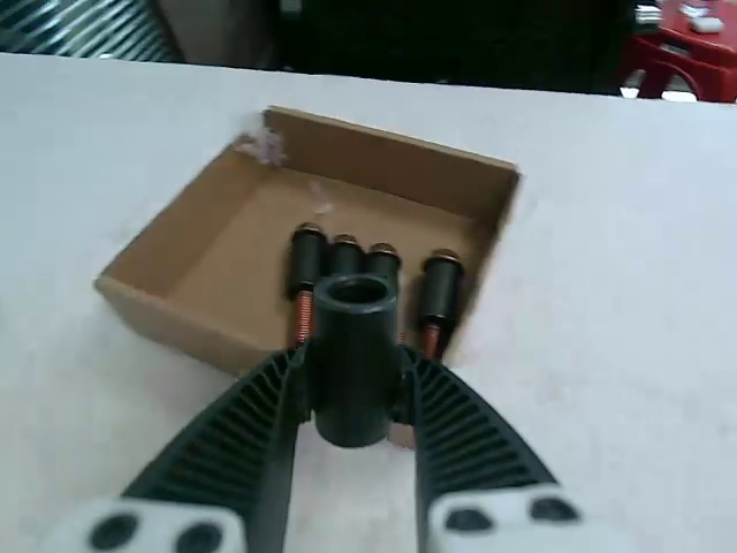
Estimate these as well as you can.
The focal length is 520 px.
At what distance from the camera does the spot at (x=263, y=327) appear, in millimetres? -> 247 millimetres.
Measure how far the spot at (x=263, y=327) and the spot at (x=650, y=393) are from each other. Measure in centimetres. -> 17.5 centimetres.
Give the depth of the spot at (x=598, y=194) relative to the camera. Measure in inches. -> 11.8 inches.
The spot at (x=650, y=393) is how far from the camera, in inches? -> 8.8 inches.
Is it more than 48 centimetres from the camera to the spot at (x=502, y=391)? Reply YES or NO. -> NO.
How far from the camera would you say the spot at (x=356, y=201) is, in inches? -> 11.5 inches.
